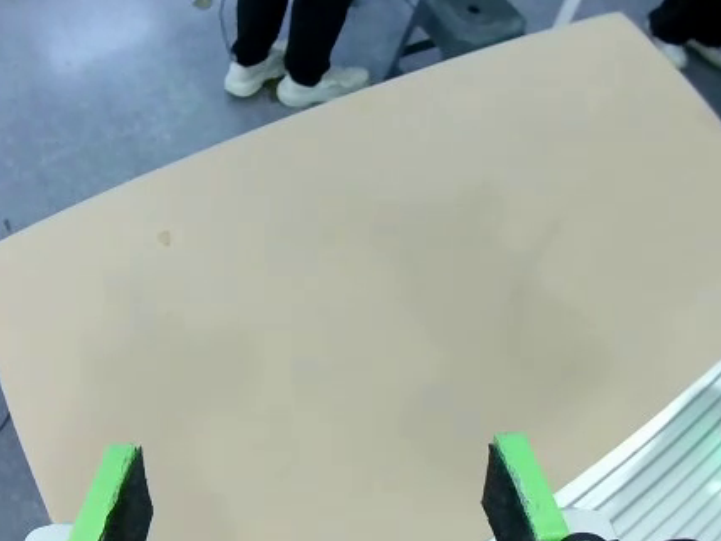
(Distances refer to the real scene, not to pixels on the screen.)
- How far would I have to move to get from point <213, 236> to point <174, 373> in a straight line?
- Roughly 180 mm.
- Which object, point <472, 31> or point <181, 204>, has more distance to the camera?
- Point <472, 31>.
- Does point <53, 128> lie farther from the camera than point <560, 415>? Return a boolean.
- True
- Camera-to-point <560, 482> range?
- Roughly 661 mm.
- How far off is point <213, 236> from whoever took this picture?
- Roughly 744 mm.
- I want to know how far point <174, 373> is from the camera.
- Roughly 664 mm.
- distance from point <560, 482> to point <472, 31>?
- Roughly 1318 mm.
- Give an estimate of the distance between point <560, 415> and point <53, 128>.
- Roughly 1826 mm.
